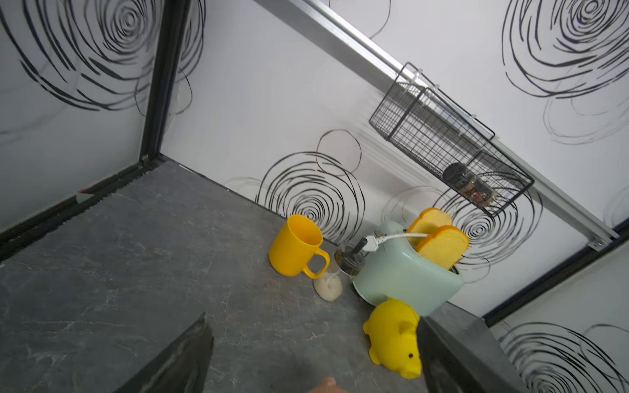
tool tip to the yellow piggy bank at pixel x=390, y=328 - 14.6 inches
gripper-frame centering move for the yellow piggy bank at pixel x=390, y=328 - right by 5.5 inches and down by 11.3 inches
